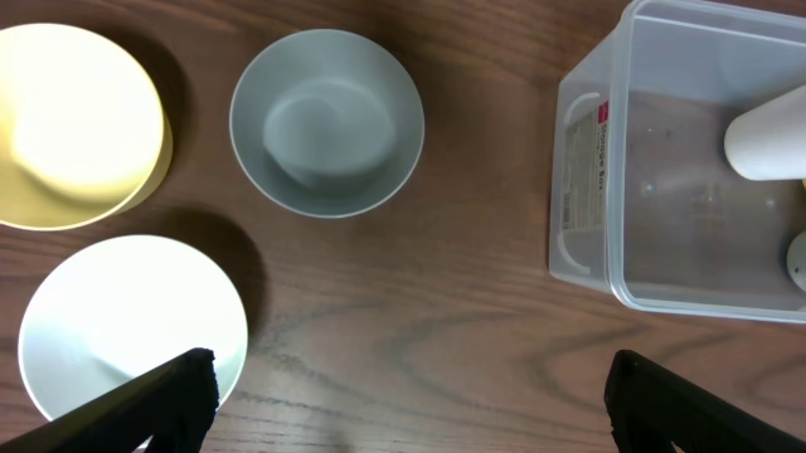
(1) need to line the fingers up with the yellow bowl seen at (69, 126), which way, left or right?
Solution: Left.
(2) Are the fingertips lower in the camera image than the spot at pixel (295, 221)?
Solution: Yes.
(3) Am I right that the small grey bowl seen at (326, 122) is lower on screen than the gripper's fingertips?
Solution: No.
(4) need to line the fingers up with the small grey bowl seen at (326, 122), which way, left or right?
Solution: Left.
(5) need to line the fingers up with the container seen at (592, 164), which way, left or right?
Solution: Right.
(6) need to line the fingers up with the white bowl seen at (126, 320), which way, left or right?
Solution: Left.
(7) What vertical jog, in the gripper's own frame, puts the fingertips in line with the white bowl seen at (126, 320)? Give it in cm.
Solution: Down: 10.3 cm.
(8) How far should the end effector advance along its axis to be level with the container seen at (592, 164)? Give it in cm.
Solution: 17.2 cm.
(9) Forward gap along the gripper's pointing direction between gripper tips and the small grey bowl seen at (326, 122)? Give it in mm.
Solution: Roughly 231 mm.
